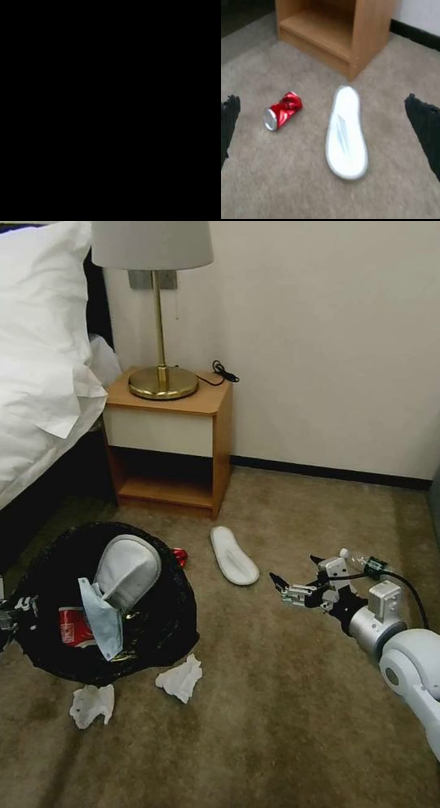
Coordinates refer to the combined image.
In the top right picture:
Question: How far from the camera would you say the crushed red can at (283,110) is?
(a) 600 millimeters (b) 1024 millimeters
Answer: a

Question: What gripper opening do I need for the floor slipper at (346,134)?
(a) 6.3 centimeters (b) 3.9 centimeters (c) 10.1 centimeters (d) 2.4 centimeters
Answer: c

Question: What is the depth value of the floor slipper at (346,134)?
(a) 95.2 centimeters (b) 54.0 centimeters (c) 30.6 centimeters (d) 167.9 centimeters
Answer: b

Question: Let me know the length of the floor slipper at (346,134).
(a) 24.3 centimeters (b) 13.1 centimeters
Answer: a

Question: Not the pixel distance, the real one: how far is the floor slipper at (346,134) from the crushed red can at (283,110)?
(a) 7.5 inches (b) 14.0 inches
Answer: a

